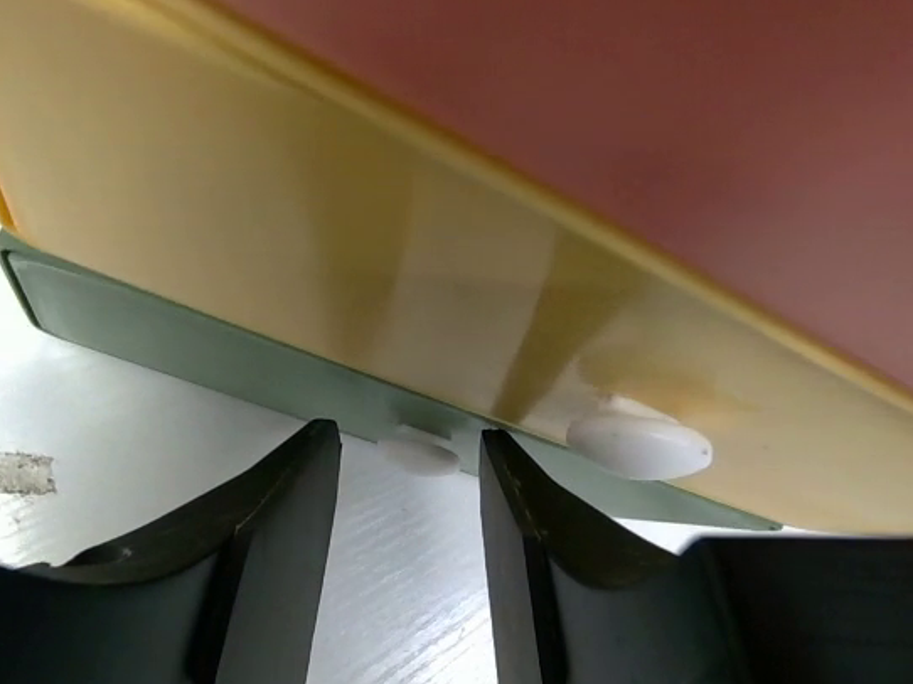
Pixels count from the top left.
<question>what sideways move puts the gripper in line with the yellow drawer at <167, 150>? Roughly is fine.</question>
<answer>Probably 0.02 metres left.</answer>
